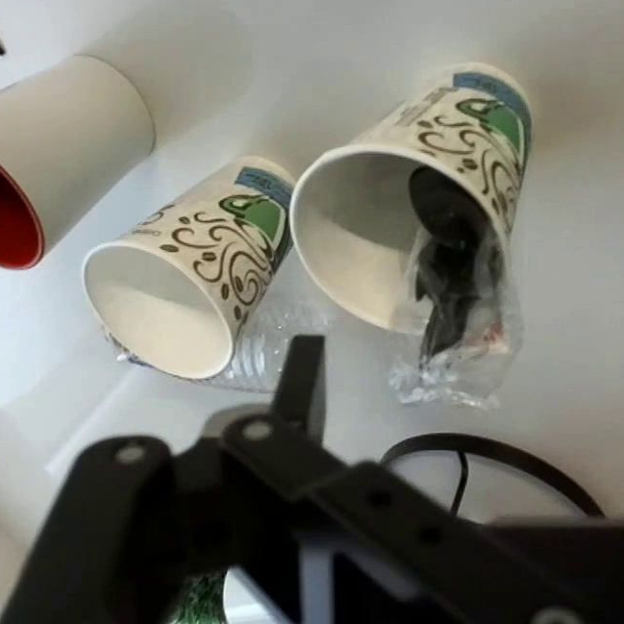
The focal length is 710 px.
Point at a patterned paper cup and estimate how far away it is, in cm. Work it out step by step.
Position in the image: (166, 310)
Endpoints: (168, 204), (244, 324)
Apparent span = sqrt((244 - 168)**2 + (324 - 204)**2) = 142 px
Physical span ~ 7.3 cm
Distance = focal length * physical span / apparent span = 710 * 7.3 / 142 = 36.5 cm
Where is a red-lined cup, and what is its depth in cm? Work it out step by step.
Position in the image: (12, 161)
Endpoints: (2, 90), (64, 234)
Apparent span = sqrt((64 - 2)**2 + (234 - 90)**2) = 157 px
Physical span ~ 7.9 cm
Distance = focal length * physical span / apparent span = 710 * 7.9 / 157 = 35.7 cm
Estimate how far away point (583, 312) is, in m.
0.392
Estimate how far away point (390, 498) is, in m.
0.091
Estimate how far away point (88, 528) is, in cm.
9.1
